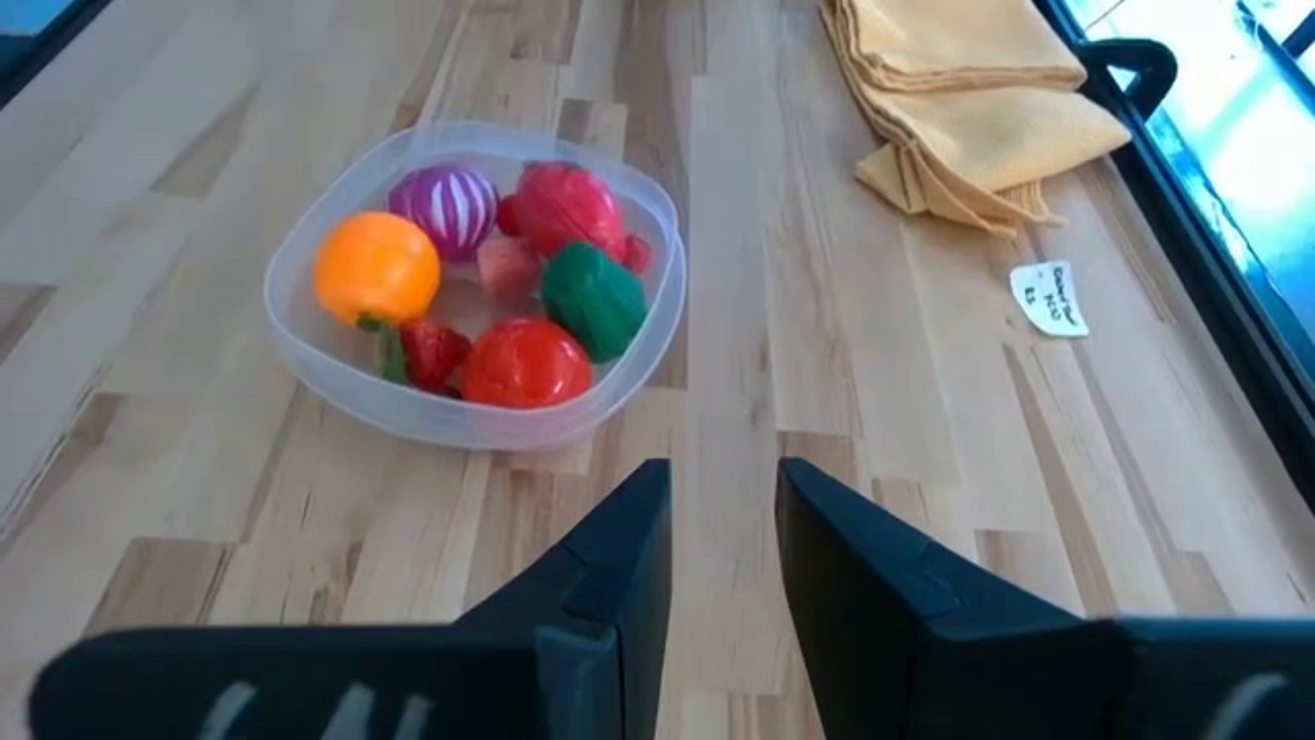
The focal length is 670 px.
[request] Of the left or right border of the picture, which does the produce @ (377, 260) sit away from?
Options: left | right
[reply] right
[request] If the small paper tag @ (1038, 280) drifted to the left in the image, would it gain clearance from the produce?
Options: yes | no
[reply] no
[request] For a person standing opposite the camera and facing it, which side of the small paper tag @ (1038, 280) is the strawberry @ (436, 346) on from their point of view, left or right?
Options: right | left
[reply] right
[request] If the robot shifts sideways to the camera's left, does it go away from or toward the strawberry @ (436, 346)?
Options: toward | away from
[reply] toward
